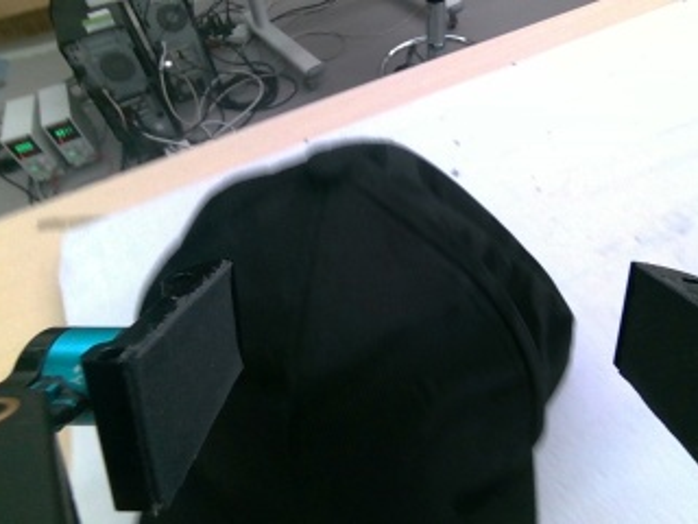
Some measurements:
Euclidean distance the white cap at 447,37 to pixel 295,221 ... no white cap in this image
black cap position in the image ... 378,361
